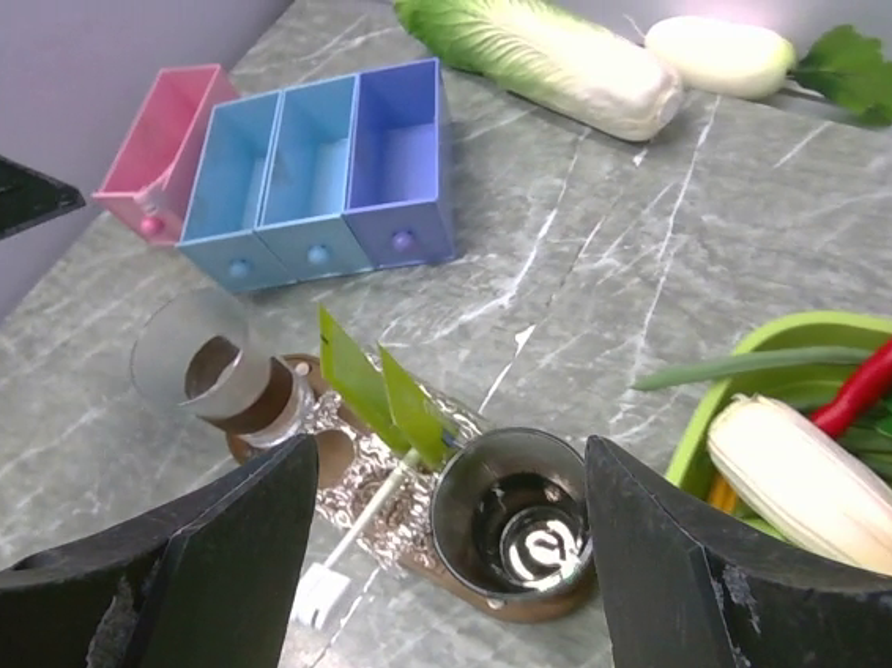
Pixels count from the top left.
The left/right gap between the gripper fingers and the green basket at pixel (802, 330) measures 19.7 centimetres right.
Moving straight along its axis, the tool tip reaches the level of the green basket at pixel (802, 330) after 16.9 centimetres.
